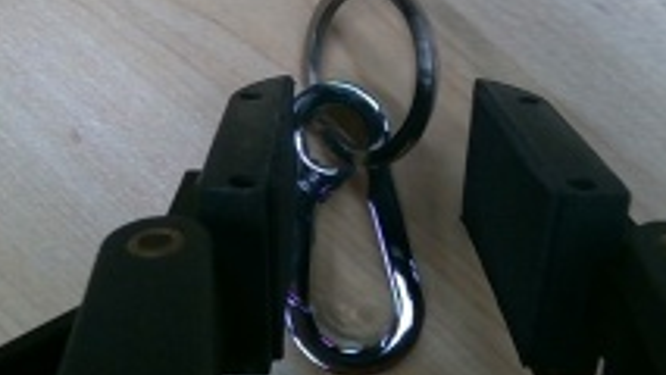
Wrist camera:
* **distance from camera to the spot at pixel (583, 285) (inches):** 3
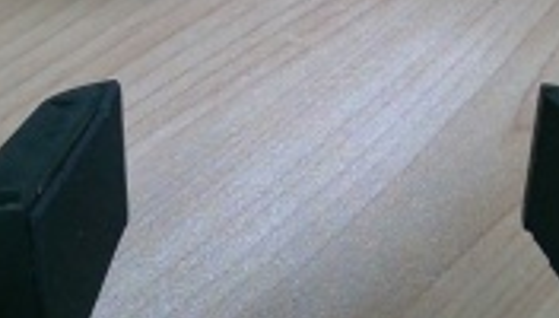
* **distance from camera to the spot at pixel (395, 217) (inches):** 6
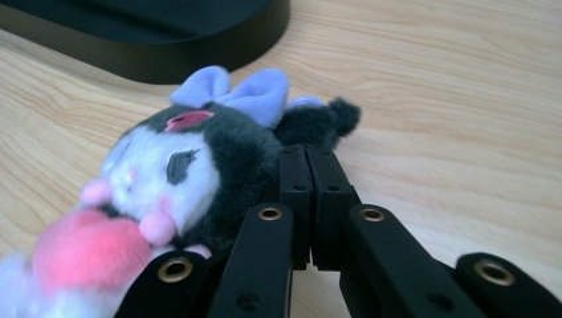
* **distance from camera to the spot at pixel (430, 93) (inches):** 7
